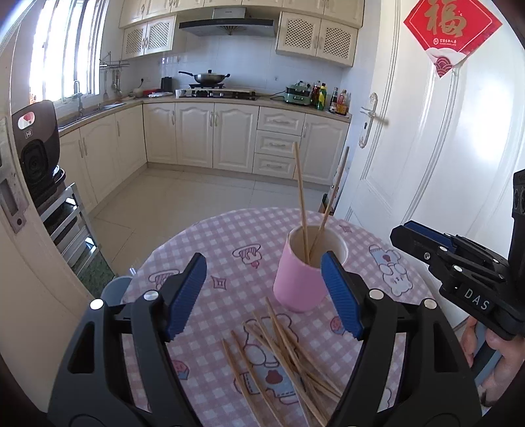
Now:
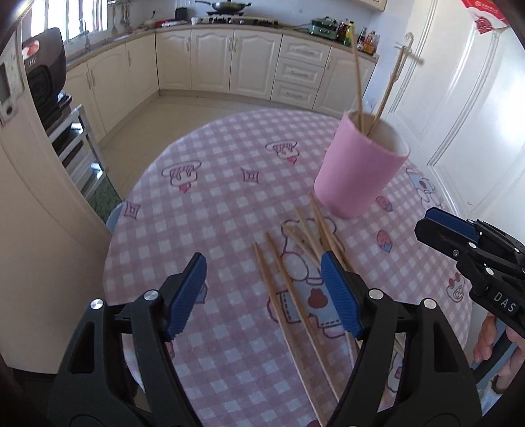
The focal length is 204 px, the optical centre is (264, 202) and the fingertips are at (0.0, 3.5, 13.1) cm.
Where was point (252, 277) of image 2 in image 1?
[221, 362]
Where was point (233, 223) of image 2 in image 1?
[206, 323]
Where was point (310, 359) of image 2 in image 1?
[270, 419]
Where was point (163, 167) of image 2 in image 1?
[149, 273]
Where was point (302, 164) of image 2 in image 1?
[263, 267]
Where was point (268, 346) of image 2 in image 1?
[236, 409]
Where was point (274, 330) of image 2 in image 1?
[240, 399]
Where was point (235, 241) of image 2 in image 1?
[208, 337]
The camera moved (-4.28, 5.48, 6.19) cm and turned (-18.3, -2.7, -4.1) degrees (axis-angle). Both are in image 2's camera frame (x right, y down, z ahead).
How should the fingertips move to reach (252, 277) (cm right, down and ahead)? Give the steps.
Match in image 1: (221, 362)
Lens distortion: too large to triangulate
Depth by eye ≈ 18.0 cm
Right of the camera ≈ -1.1 cm
Down from the camera ≈ 6.9 cm
Offset = (right, down, depth) − fingertips = (-1.1, 6.9, 18.0) − (0.0, 3.5, 13.1) = (-1.1, 3.4, 4.9) cm
If I closed now, would that point be between the fingertips? no
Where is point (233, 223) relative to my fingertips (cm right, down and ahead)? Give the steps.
Match in image 1: (206, 323)
Lens distortion: too large to triangulate
Depth by eye ≈ 21.1 cm
Right of the camera = (x − centre x) × depth ÷ focal length = (233 − 264) × 21.1 ÷ 204 = -3.2 cm
Down from the camera = (y − centre y) × depth ÷ focal length = (223 − 202) × 21.1 ÷ 204 = 2.2 cm
Offset = (right, down, depth) − fingertips = (-3.2, 2.2, 21.1) − (0.0, 3.5, 13.1) = (-3.2, -1.3, 8.0) cm
If I closed now, would that point be between the fingertips? no
